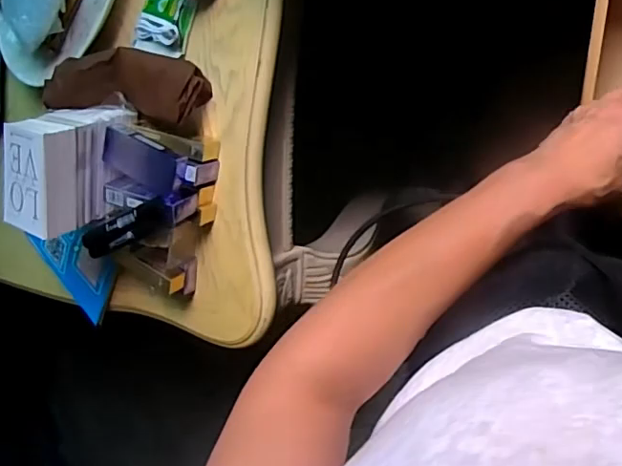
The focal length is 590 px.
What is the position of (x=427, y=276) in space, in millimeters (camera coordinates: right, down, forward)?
(69, 26, 342)

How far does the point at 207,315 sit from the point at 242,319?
0.052m

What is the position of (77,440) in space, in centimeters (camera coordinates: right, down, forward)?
(-112.7, 85.7, 241.1)

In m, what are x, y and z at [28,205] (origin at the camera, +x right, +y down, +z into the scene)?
(-0.327, -0.035, 0.611)

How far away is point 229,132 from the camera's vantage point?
628 mm

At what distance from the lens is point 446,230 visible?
34.6 centimetres

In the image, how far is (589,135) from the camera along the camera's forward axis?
1.146 feet

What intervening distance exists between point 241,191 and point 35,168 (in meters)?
0.236

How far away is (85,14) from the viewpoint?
0.702 m

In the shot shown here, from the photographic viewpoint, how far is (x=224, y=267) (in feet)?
2.203

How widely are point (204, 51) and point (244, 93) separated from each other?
7.2cm

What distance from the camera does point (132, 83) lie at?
0.645 metres

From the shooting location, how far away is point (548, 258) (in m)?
0.356

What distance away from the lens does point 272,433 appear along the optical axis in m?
0.298

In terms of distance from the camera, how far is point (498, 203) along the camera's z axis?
0.343 metres
